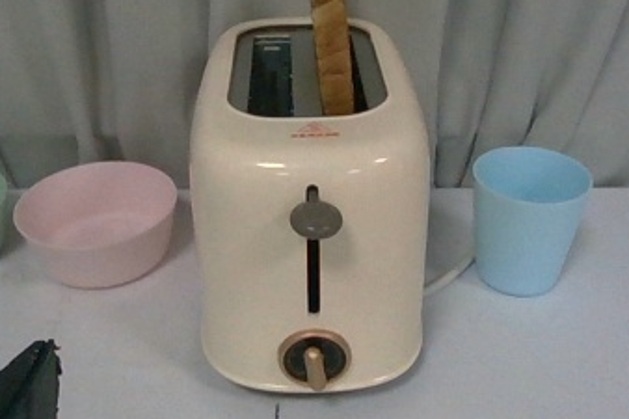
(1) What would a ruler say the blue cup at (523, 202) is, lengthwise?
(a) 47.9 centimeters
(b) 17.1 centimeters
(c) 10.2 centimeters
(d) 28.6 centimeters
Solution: c
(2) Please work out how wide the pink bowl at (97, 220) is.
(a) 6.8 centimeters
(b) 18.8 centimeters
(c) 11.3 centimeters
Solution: c
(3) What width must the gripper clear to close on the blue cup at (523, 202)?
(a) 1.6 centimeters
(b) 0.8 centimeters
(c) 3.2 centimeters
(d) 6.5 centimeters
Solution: d
